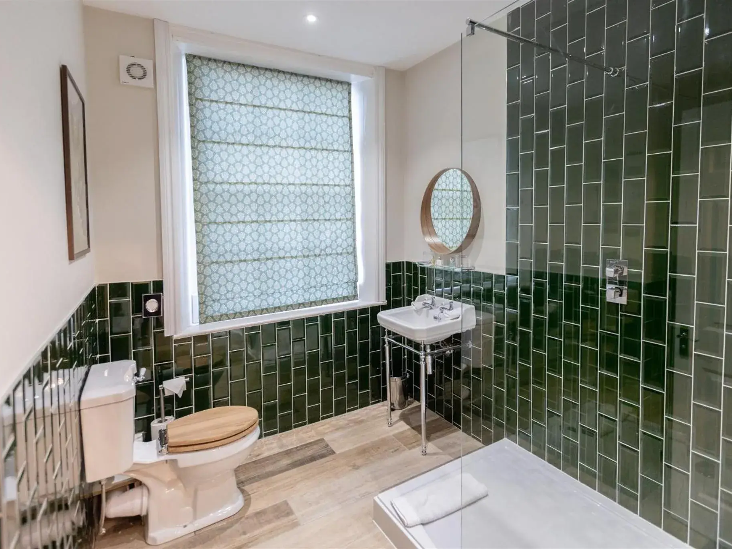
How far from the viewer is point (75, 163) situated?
1.76 meters

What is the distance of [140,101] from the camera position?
2316mm

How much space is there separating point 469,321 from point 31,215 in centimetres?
215

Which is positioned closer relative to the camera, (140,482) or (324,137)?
(140,482)

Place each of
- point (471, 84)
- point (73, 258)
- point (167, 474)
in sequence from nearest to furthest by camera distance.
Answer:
point (73, 258) → point (167, 474) → point (471, 84)

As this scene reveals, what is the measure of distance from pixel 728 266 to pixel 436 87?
205 cm

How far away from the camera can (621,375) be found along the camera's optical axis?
1875 mm

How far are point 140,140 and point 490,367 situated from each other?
2377 mm

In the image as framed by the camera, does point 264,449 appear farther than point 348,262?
No

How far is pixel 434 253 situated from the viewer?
116 inches

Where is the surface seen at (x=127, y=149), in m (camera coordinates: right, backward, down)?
(-1.28, -2.30, -0.67)

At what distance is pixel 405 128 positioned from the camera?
127 inches

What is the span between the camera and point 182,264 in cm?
249

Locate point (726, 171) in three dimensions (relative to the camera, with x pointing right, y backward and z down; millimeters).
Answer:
(1332, -1503, -382)

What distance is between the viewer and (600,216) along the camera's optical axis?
6.26 ft

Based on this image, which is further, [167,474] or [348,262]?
[348,262]

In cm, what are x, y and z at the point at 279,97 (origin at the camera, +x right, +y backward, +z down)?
(-57, -277, -116)

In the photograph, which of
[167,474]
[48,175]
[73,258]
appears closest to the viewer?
[48,175]

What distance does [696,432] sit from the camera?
1.63m

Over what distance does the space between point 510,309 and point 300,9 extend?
6.46ft

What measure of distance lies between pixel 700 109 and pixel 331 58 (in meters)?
2.13

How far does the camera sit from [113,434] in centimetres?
168

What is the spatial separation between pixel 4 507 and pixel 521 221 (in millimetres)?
2265
